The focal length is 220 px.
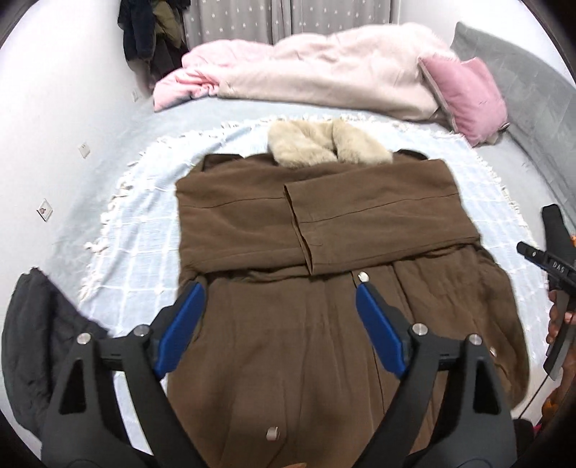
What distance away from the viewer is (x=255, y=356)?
0.736ft

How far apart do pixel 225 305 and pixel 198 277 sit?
56mm

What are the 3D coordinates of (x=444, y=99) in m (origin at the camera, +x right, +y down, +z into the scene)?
(0.633, -0.515, 0.576)

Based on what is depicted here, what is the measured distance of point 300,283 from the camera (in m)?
0.28

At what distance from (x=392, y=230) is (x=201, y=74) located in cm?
87.8

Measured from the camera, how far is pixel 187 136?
1.708 feet

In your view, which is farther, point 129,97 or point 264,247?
point 129,97

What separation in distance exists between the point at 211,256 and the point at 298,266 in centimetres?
11.7

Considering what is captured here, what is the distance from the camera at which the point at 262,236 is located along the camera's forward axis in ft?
1.02

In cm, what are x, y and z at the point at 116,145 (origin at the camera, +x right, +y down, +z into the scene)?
(-53.1, -26.9, 51.5)

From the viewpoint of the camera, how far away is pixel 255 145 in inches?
19.17

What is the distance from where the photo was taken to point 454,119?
0.59 meters

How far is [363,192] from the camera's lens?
1.164 feet

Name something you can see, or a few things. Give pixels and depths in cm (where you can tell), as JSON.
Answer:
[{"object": "cream fur collar", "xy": [323, 144]}, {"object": "pale blue checked throw", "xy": [144, 201], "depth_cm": 37.7}, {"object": "dark grey garment", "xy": [39, 345]}, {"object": "pink cushion", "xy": [464, 97]}, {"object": "long brown coat", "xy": [288, 324], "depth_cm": 24.7}]

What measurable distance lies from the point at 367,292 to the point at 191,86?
3.031 ft

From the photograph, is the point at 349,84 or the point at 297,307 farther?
the point at 349,84

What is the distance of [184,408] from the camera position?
0.586 feet

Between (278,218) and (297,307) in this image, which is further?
(278,218)
